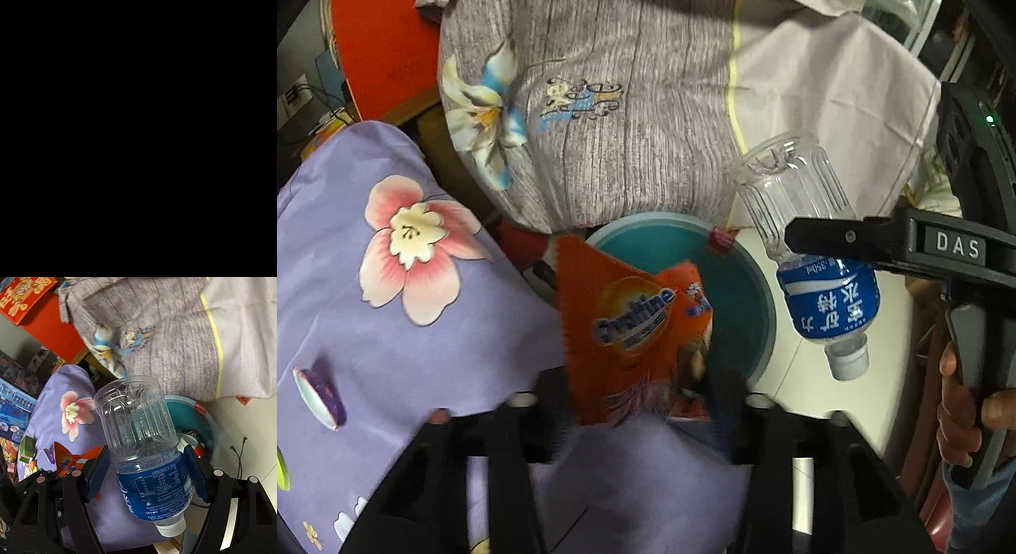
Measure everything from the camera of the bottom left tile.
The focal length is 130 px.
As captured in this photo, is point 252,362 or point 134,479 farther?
point 252,362

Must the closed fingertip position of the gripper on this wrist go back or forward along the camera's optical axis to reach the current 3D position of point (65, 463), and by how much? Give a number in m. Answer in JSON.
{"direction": "forward", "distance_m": 0.025}

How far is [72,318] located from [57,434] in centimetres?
41.2

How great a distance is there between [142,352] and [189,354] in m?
0.126

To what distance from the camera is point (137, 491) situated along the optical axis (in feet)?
0.273

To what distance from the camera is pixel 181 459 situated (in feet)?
0.303

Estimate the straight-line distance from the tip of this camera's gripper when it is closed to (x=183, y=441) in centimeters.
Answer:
25.0

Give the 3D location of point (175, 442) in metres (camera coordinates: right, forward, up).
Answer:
(0.029, 0.099, -0.021)

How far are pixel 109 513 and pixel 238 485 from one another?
23.2 centimetres

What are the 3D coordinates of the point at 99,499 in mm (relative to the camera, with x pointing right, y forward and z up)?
(-81, 215, -167)

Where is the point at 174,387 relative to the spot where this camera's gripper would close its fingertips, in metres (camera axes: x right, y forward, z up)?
(0.069, 0.150, 0.096)

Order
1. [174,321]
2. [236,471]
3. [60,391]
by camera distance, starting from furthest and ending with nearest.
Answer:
[236,471] > [60,391] > [174,321]

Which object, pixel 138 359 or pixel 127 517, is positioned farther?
pixel 138 359

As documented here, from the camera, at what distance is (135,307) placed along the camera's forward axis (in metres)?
0.341

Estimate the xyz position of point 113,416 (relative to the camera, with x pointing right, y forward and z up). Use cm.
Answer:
(-1.8, 9.4, -0.1)

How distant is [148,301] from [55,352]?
46.2 centimetres

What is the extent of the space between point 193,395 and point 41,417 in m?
0.631

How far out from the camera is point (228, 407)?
1.941ft

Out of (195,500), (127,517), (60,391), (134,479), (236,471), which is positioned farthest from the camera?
(195,500)

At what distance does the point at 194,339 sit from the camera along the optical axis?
247mm

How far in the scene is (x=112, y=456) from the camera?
0.324 feet

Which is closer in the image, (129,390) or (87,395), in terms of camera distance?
(129,390)

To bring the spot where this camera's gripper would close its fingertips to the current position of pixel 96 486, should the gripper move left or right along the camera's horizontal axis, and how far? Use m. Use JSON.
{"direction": "left", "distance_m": 0.040}

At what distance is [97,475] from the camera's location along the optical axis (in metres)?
0.082

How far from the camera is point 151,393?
10.0cm

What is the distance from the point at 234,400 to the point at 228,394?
43.7cm

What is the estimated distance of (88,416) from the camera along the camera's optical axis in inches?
13.05
